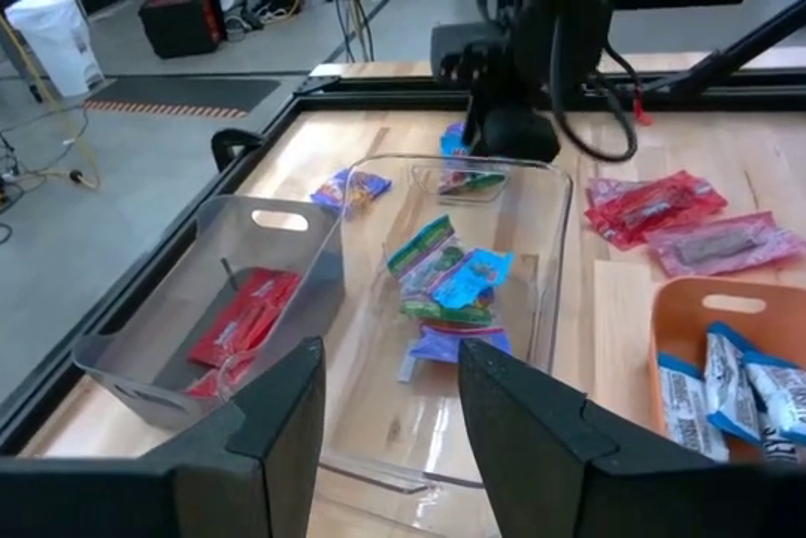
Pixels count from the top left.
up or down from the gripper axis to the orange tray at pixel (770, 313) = Down.
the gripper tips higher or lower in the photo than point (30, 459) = Higher.
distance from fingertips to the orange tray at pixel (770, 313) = 32.9 cm.
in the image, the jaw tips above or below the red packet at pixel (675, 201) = Below.
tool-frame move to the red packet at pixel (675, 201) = Right by 28.9 cm / down by 3.2 cm / forward by 34.3 cm.
